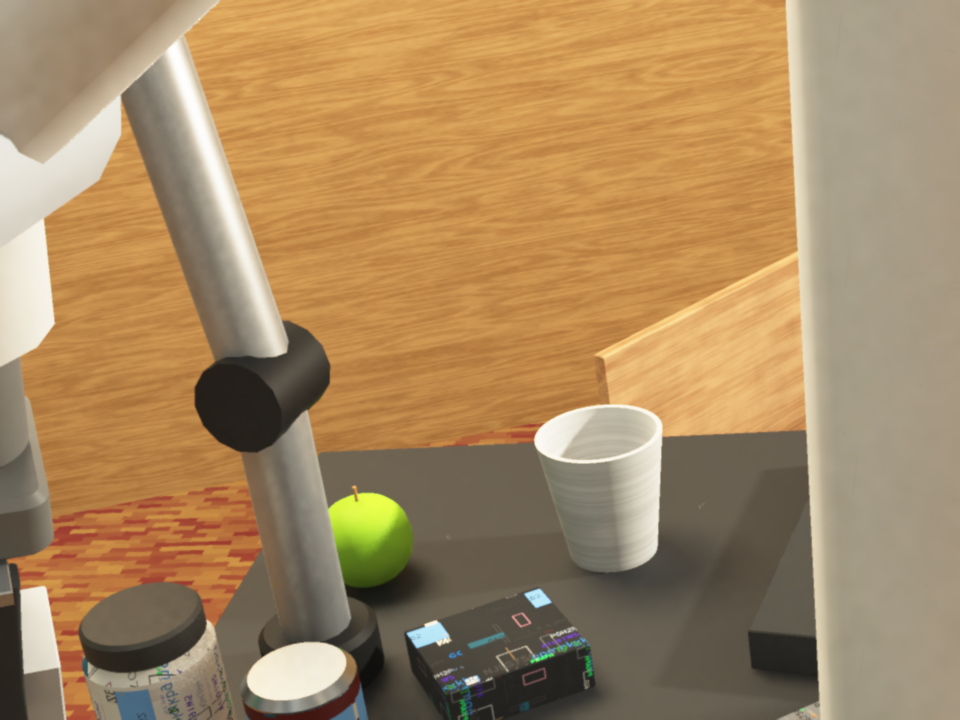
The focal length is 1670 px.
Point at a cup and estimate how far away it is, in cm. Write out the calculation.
Pixel: (605, 490)
Edge pixels: (598, 406), (598, 571)
Span in the image = 571 - 406 = 165 px
Actual span ≈ 10.6 cm
Distance from the camera = focal length × actual span / span in the image = 1670 × 10.6 / 165 = 107.3 cm
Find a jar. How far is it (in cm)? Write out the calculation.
Pixel: (154, 657)
Edge pixels: (85, 677), (217, 644)
Span in the image = √((217 - 85)² + (677 - 644)²) = 136 px
Actual span ≈ 6.3 cm
Distance from the camera = focal length × actual span / span in the image = 1670 × 6.3 / 136 = 77.4 cm
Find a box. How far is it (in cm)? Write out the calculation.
Pixel: (500, 658)
Edge pixels: (421, 685), (578, 633)
Span in the image = √((578 - 421)² + (685 - 633)²) = 165 px
Actual span ≈ 9.3 cm
Distance from the camera = focal length × actual span / span in the image = 1670 × 9.3 / 165 = 94.1 cm
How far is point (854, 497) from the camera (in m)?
0.472
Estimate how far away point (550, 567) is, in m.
1.063
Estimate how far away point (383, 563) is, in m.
1.048
